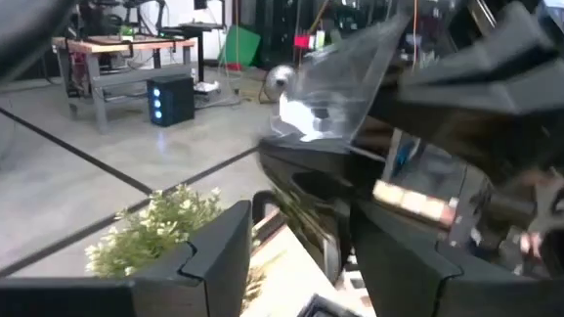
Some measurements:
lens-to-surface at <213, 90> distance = 430 centimetres
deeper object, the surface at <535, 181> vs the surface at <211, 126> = The surface at <211, 126>
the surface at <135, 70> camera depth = 341 centimetres
